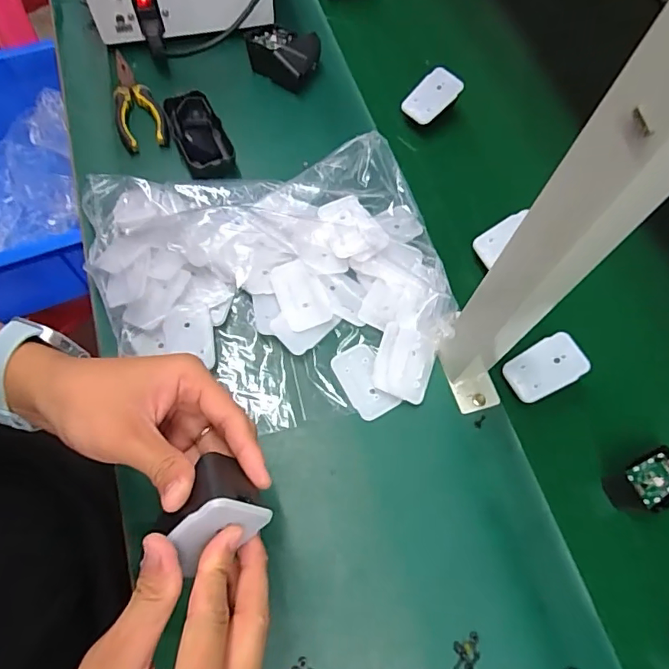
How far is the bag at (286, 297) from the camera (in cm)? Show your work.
Edges: (87, 272), (446, 274)
Physical size across the view ~ 34.1 cm
Size in pixels = sqrt((446 - 87)**2 + (274 - 272)**2) = 359 px
Focal length ~ 500 px
Depth = focal length * physical size / size in pixels = 500 * 34.1 / 359 = 47.5 cm
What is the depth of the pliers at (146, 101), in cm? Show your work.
Edges: (115, 50), (138, 152)
Physical size across the view ~ 12.3 cm
Size in pixels = sqrt((138 - 115)**2 + (152 - 50)**2) = 105 px
Depth = focal length * physical size / size in pixels = 500 * 12.3 / 105 = 58.6 cm
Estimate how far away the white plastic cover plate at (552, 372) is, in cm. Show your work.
Edges: (511, 389), (578, 346)
Physical size across the view ~ 7.4 cm
Size in pixels = sqrt((578 - 511)**2 + (389 - 346)**2) = 80 px
Depth = focal length * physical size / size in pixels = 500 * 7.4 / 80 = 46.2 cm
